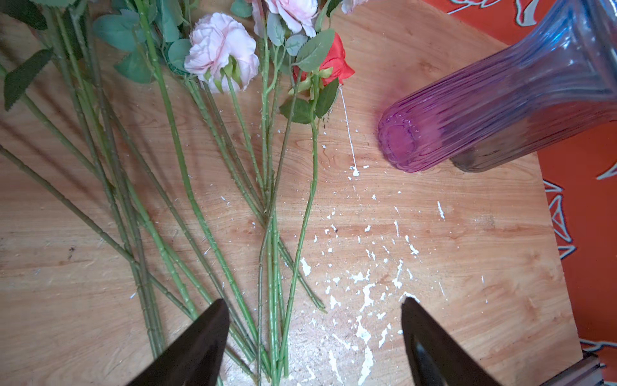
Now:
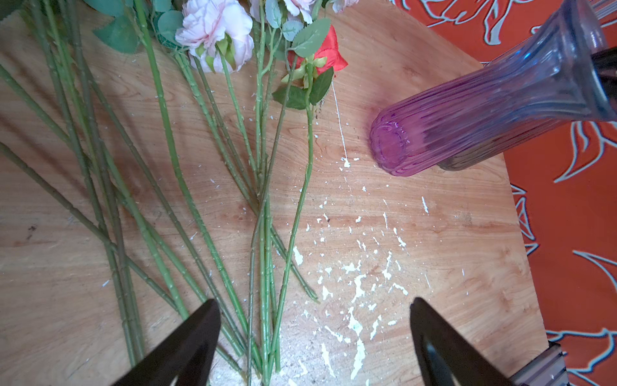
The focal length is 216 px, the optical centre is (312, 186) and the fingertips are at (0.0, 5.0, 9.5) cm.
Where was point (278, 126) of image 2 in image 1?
[284, 141]
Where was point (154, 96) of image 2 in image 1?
[167, 121]
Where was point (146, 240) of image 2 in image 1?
[163, 257]
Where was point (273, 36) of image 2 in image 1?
[277, 53]
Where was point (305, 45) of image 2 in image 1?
[308, 59]
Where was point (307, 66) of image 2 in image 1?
[313, 78]
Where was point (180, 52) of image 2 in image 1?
[189, 79]
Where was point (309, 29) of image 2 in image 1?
[312, 42]
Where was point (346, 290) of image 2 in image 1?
[354, 299]
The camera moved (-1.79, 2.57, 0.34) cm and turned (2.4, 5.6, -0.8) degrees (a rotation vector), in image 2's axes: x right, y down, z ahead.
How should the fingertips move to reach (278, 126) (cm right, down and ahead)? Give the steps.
Same point in image 1: (284, 141)
Lens distortion: small
Corrected for the turn = (284, 141) rotated by (-2.4, -5.6, 0.8) degrees = (263, 149)
Shift in y = 149 - 126 = 23 px
Pixels from centre = 149 - 186 = -37 px
Depth = (focal length × move down - pixels from centre × move ahead) / shift = (216 × 2.57 - (-37) × 0.34) / 23 = (555.12 - (-12.58)) / 23 = 567.7 / 23 = 24.7 cm
Right of the camera ≈ -3.9 cm
Down from the camera ≈ -6.5 cm
Offset = (right, down, depth) - fingertips = (-3.9, -6.5, 24.7) - (0.0, 5.0, 9.5) = (-3.9, -11.5, 15.2) cm
Between the fingers? no
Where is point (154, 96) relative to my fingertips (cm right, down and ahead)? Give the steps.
Same point in image 1: (167, 121)
Lens distortion: small
Corrected for the turn = (167, 121) rotated by (-2.4, -5.6, 0.8) degrees = (137, 124)
Shift in y = 124 - 96 = 28 px
Pixels from centre = 124 - 186 = -62 px
Depth = (focal length × move down - pixels from centre × move ahead) / shift = (216 × 2.57 - (-62) × 0.34) / 28 = (555.12 - (-21.08)) / 28 = 576.2 / 28 = 20.6 cm
Right of the camera ≈ -15.1 cm
Down from the camera ≈ -8.1 cm
Offset = (right, down, depth) - fingertips = (-15.1, -8.1, 20.6) - (0.0, 5.0, 9.5) = (-15.1, -13.1, 11.1) cm
Between the fingers? no
